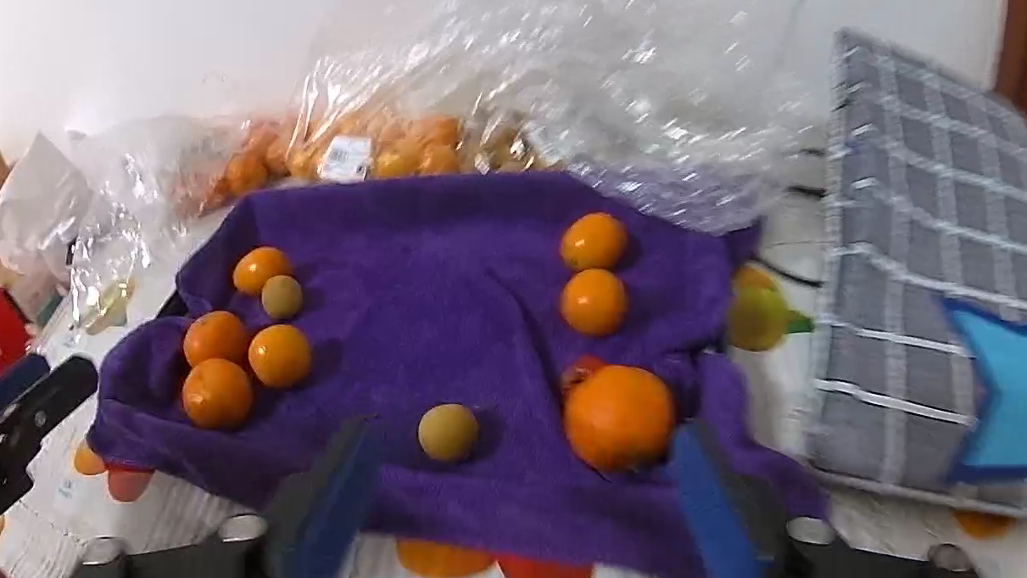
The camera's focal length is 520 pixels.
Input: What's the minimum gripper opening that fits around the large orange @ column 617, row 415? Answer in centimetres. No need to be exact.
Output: Around 4 centimetres.
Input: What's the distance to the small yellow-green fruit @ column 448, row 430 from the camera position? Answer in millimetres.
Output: Around 211 millimetres.
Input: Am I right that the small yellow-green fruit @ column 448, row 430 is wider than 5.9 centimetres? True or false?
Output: False.
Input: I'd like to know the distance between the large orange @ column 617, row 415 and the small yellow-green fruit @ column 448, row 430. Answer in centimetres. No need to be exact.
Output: Around 7 centimetres.
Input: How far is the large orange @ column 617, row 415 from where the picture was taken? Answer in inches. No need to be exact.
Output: Around 7 inches.
